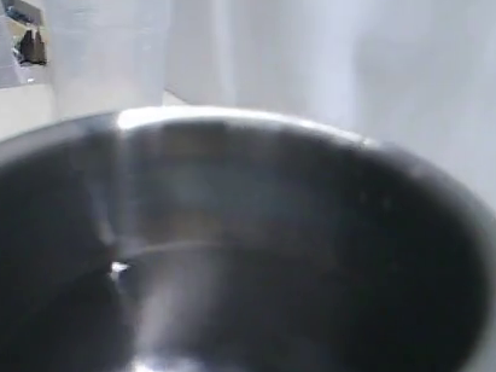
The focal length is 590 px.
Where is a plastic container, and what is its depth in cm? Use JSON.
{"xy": [108, 5], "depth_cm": 32.8}
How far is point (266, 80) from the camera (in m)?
0.529
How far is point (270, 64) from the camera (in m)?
0.519
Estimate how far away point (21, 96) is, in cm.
64.4
